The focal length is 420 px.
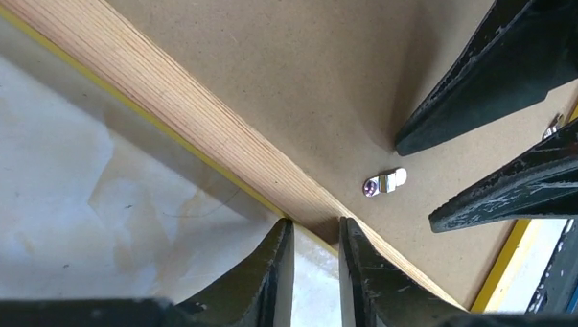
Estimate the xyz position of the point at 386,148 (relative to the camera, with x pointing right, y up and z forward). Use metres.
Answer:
(0.040, 0.006, 0.168)

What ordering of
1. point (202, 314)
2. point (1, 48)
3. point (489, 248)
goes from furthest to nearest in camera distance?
1. point (489, 248)
2. point (1, 48)
3. point (202, 314)

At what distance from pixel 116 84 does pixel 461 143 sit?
155mm

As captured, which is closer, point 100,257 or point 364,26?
point 100,257

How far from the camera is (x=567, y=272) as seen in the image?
0.319 m

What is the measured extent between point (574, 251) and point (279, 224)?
0.303 m

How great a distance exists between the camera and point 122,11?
0.361 ft

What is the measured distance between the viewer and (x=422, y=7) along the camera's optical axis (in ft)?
0.541

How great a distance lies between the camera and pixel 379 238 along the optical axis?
17.3 centimetres

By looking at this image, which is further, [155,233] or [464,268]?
[464,268]

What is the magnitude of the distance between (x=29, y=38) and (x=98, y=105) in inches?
0.86

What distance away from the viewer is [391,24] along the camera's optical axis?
0.519 feet

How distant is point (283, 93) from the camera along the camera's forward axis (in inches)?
5.45

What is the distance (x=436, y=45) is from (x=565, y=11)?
0.057 meters

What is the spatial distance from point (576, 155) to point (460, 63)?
0.049 meters

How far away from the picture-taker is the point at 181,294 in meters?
0.141

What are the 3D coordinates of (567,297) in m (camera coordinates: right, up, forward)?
(0.233, -0.112, 0.326)

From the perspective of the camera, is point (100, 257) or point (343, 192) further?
point (343, 192)

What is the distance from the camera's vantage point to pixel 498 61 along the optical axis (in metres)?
0.132

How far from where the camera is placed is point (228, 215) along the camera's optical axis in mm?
146

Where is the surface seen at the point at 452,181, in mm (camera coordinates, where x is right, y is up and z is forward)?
(80, -9, 198)

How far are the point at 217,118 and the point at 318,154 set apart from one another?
4.5 centimetres

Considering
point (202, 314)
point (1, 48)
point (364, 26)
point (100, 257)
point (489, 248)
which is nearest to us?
point (202, 314)
